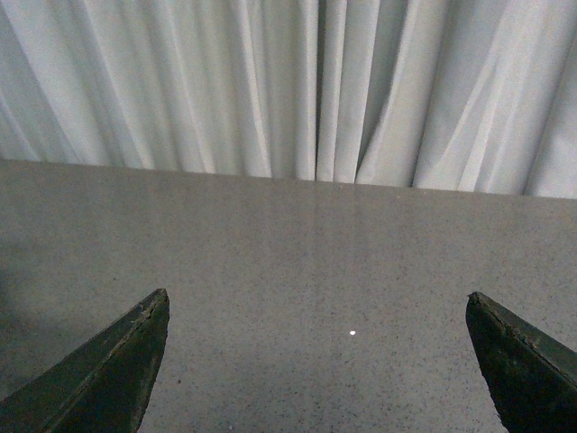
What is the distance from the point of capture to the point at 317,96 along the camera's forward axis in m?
0.586

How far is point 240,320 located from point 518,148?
1.676ft

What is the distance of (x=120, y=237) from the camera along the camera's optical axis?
53.5 cm

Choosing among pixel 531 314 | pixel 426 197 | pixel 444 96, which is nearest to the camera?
pixel 531 314

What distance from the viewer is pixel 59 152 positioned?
778 millimetres

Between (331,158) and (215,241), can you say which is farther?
(331,158)

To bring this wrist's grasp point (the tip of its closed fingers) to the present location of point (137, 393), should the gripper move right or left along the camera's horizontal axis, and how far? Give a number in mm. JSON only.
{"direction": "left", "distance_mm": 43}

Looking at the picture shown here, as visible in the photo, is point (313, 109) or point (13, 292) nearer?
point (13, 292)

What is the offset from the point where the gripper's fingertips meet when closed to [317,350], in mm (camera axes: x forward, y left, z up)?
(257, -21, -107)

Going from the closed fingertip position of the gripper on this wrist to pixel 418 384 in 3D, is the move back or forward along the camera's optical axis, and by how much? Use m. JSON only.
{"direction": "forward", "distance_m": 0.222}

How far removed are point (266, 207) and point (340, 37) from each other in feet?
0.915

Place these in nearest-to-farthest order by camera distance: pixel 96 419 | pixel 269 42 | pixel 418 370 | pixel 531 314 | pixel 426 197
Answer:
pixel 96 419
pixel 418 370
pixel 531 314
pixel 269 42
pixel 426 197

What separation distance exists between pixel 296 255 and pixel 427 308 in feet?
0.582

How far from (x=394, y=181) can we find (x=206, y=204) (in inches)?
13.19

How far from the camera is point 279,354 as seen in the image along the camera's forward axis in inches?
13.98

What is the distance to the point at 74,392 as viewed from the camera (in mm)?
62

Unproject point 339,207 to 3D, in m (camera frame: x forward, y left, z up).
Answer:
(0.593, -0.083, 0.023)

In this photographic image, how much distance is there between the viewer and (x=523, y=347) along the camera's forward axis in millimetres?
77

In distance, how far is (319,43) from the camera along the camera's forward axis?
537mm

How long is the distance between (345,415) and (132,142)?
0.635 metres

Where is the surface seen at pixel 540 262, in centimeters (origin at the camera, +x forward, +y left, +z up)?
(45.8, -32.4, -5.3)

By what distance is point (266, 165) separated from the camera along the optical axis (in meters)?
0.682

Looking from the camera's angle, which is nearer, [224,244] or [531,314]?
[531,314]

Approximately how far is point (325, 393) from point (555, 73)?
52.9 cm

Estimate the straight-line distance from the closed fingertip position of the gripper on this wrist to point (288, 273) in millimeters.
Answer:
360

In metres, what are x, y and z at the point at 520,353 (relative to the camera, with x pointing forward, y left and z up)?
(0.078, -0.051, -0.029)

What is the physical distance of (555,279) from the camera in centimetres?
43.1
